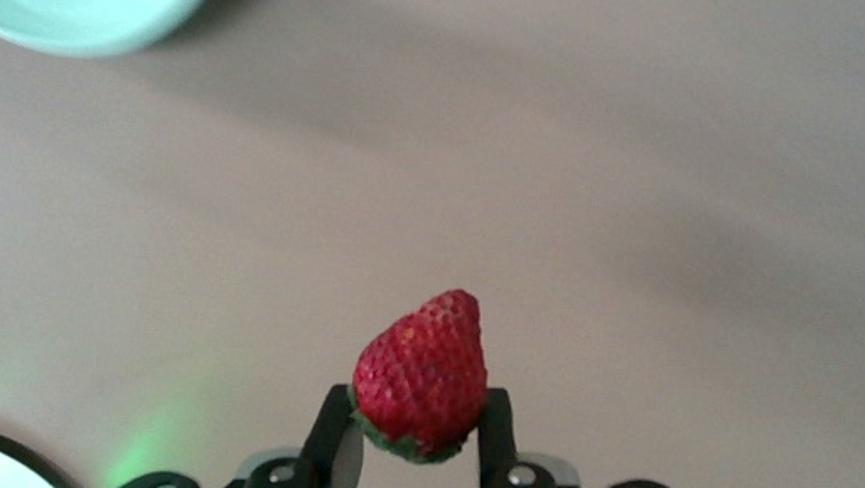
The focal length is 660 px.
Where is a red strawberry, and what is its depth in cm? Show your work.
Pixel: (417, 392)
Endpoints: (409, 314), (428, 462)
Size in pixels = sqrt((428 - 409)^2 + (462 - 314)^2) = 149 px
Actual size ≈ 3.2 cm
Distance from the camera = focal length * actual size / size in pixels = 660 * 3.2 / 149 = 14.2 cm
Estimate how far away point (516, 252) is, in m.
0.29
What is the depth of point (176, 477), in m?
0.11
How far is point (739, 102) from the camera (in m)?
0.24
